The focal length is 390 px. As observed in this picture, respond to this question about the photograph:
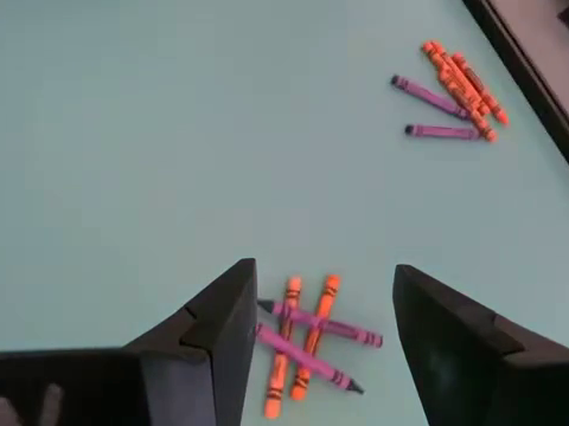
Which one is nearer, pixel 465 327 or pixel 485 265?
pixel 465 327

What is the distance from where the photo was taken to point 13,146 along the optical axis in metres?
0.23

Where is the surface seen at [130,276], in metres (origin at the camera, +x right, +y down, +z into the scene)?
(-0.090, 0.037, 0.230)

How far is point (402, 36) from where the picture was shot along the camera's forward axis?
37.4 centimetres

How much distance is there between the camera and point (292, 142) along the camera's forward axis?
0.29m

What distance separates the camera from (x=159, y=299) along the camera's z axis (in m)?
0.23

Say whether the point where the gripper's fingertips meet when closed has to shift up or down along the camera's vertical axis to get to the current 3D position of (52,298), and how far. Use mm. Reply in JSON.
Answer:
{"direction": "down", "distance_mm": 28}

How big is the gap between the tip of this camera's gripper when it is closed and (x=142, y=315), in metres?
0.16

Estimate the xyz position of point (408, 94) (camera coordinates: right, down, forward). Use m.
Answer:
(0.114, -0.110, 0.351)

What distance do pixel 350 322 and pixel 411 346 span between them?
0.18m

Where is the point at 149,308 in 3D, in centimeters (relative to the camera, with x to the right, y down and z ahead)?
(-7.9, 5.6, 22.7)

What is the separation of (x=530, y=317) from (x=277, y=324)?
0.721 ft

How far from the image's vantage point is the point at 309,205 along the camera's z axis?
0.28 meters

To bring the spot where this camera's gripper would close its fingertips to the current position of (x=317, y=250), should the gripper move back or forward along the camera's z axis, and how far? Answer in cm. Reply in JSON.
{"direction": "forward", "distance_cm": 16.3}

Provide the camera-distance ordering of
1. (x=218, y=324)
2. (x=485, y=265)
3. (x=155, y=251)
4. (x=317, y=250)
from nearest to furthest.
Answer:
(x=218, y=324) < (x=155, y=251) < (x=317, y=250) < (x=485, y=265)

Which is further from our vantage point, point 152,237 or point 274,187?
point 274,187

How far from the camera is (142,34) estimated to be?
28.6cm

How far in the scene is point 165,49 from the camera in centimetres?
28.8

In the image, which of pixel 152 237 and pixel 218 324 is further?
pixel 152 237

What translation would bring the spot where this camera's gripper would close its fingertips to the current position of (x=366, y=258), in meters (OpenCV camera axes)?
(0.047, 0.015, 0.173)

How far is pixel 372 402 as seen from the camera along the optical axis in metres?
0.25

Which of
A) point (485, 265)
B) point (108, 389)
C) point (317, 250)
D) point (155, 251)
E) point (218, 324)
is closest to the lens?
point (108, 389)

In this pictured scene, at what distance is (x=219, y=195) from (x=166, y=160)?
4.2cm

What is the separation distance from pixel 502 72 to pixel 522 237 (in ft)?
0.61

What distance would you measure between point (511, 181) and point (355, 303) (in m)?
0.21

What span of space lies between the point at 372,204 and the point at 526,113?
9.15 inches

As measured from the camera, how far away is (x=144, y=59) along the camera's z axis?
0.917ft
